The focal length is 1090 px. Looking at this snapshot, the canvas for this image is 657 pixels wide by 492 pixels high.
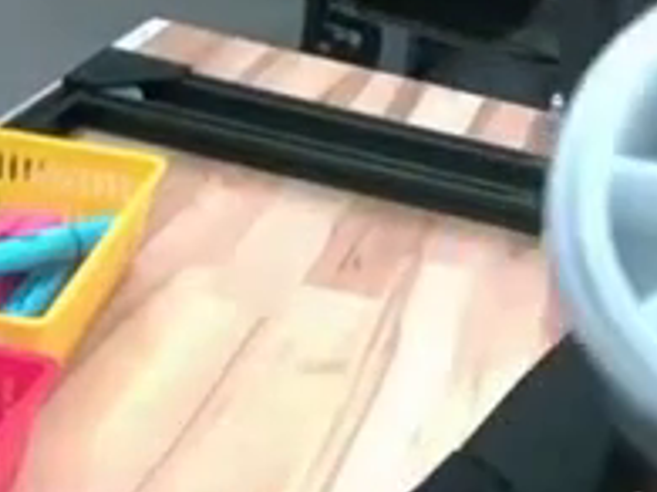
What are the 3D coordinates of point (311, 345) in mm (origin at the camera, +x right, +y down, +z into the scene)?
(-6, 50, 579)

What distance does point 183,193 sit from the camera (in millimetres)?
696

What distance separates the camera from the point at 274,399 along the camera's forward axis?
21.33 inches

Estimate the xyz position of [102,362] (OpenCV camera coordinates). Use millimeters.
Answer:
(-100, 53, 557)

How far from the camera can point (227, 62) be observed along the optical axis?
83.9 centimetres

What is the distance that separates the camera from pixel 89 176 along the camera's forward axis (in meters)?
0.613

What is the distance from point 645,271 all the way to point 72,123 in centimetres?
70.5

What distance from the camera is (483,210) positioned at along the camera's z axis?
27.36 inches

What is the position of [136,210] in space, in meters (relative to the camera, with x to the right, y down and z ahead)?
(-0.089, -0.018, 0.578)

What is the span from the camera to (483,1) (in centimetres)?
18.5

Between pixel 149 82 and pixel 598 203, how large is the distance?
73.6 cm

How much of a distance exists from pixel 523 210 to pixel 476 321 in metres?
0.111

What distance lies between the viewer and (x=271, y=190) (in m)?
0.709

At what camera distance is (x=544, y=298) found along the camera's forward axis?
2.063 ft

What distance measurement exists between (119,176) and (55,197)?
0.121 feet

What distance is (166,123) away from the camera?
2.421 ft
